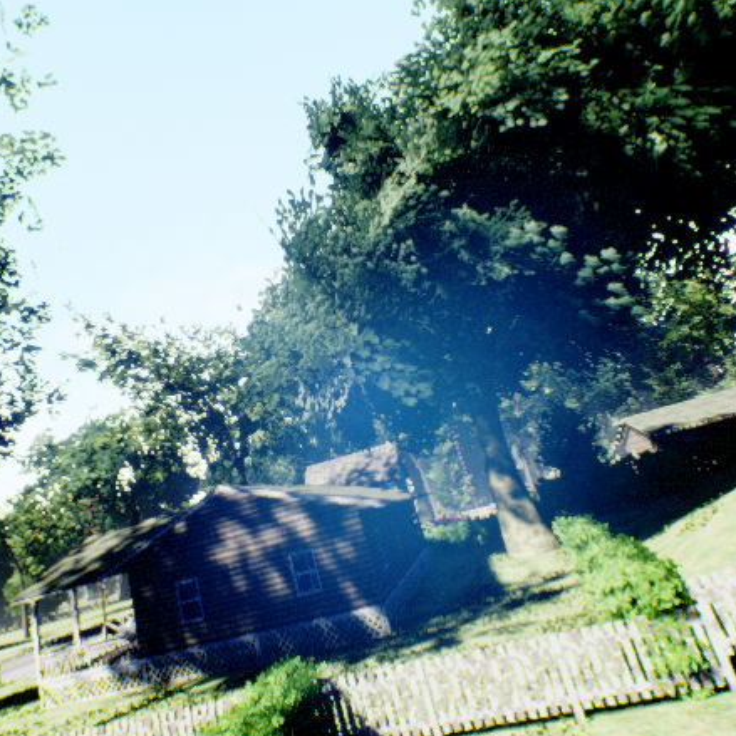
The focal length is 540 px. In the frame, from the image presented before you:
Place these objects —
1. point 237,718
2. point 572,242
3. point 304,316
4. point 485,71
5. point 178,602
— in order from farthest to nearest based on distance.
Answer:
point 304,316
point 572,242
point 178,602
point 485,71
point 237,718

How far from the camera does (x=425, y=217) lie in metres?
20.4

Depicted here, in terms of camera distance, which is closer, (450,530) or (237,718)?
(237,718)

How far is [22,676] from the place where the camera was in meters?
32.2

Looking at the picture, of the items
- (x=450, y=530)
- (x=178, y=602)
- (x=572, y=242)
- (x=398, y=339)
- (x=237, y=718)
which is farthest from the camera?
(x=450, y=530)

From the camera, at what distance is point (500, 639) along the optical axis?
15869 mm

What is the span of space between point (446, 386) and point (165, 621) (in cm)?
1509

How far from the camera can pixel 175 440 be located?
45887 mm

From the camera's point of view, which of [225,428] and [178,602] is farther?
[225,428]

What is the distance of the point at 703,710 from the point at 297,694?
6586 millimetres

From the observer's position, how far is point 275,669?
35.8 feet

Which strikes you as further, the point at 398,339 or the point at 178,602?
the point at 398,339

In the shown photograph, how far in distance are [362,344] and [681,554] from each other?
51.2 ft

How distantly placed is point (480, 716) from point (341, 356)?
17.4 m

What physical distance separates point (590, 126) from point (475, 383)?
35.9 feet

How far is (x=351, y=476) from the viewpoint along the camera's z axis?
6164cm

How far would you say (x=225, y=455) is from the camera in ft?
136

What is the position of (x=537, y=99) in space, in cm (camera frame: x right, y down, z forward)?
(615, -999, 2063)

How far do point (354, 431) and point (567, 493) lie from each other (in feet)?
62.0

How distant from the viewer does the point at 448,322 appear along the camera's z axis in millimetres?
22985

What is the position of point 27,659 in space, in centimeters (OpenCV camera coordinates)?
(-2756, 2354, 4081)

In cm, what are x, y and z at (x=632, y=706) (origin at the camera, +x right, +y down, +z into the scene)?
(453, 589, 1001)

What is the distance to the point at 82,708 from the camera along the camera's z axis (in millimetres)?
19657
